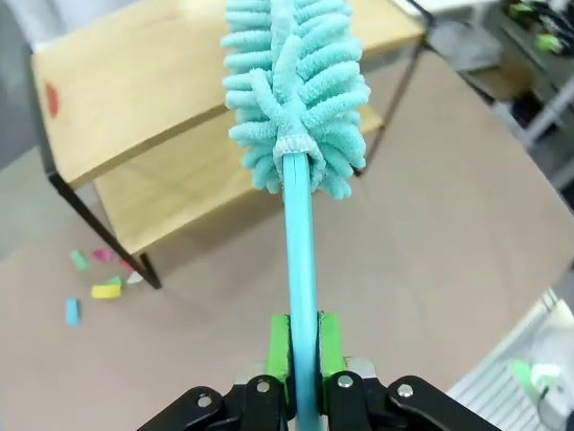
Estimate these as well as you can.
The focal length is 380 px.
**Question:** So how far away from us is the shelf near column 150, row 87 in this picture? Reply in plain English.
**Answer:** Estimated at 12 in.

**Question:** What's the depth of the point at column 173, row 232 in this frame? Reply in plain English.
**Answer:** Around 18 in.

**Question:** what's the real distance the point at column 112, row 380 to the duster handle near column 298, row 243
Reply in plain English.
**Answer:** About 21 in.

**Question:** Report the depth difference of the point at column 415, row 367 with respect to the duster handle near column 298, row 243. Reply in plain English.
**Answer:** About 16 in.

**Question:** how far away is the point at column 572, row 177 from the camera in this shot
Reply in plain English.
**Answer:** Approximately 60 in.

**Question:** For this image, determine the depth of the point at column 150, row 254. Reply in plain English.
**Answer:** 24 in from the camera.

